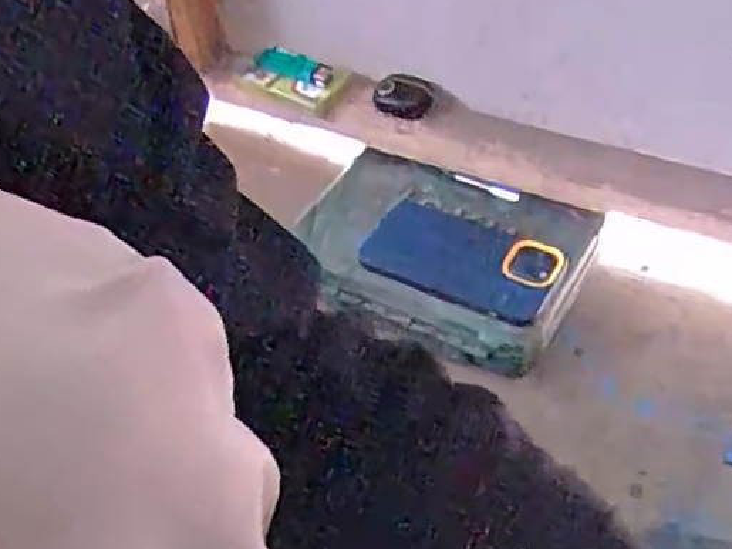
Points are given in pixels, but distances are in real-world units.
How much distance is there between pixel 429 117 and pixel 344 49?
206mm

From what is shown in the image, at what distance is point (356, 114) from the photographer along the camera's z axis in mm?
843

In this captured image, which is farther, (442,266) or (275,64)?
(275,64)

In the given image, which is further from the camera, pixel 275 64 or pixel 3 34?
pixel 275 64

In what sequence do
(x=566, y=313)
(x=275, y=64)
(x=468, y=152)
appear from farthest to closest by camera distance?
1. (x=275, y=64)
2. (x=468, y=152)
3. (x=566, y=313)

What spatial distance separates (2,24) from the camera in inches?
10.33

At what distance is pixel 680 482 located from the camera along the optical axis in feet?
2.208

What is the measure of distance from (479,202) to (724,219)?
21.6cm

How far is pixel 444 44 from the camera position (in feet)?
2.860

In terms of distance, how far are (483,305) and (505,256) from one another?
0.059 metres

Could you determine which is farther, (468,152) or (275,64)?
(275,64)

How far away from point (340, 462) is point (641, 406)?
0.420 metres

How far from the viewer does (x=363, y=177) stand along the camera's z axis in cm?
85.5

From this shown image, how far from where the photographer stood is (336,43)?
0.977 m

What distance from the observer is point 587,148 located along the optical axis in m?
0.756

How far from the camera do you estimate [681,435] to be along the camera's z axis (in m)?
0.687

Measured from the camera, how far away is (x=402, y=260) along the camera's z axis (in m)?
0.776

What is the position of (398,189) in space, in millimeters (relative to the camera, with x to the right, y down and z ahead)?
(31, -80, 842)

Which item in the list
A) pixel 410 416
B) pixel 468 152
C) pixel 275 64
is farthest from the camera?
pixel 275 64

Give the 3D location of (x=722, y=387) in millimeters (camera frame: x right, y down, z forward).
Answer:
(285, 91, 691)

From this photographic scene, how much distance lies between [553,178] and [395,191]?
6.15 inches

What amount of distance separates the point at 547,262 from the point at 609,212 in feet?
0.226

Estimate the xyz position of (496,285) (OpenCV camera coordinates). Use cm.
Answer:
(11.0, 0.9, 73.9)
